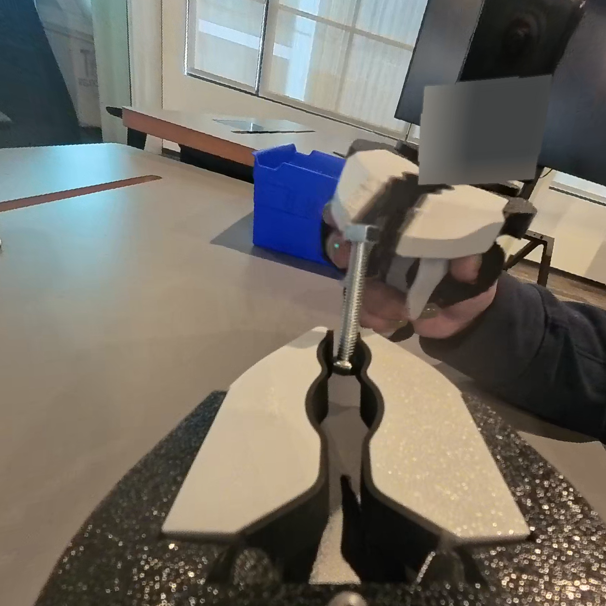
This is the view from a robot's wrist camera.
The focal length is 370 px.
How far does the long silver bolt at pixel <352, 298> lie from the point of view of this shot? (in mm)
Estimated at 114 millimetres.

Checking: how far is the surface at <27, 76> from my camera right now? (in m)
Somewhere near 1.153 metres.

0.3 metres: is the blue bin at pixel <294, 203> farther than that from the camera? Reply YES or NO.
YES

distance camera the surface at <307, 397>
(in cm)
About 9.2 centimetres.

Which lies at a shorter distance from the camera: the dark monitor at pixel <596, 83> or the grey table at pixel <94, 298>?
The grey table sits closer.

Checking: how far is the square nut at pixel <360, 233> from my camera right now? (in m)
The square nut at pixel <360, 233> sits about 0.110 metres away.

